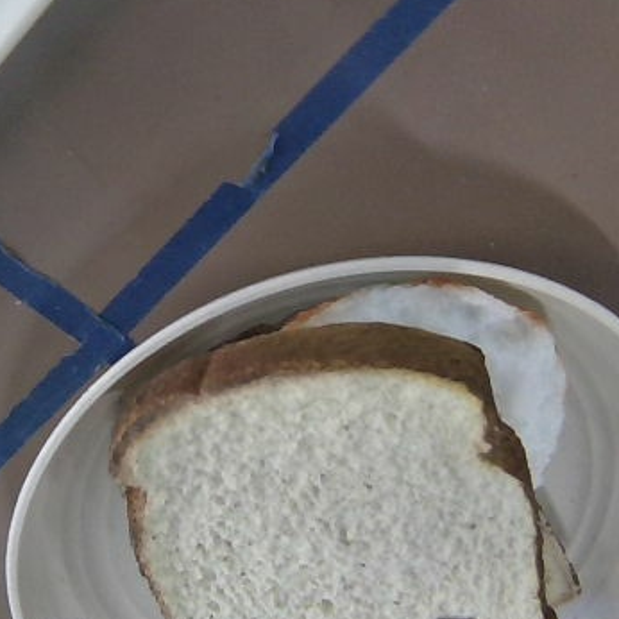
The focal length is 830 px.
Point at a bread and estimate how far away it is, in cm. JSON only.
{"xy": [326, 480], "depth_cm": 19.7}
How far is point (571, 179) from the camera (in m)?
0.212
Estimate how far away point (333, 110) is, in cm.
19.8
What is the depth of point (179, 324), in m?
0.193
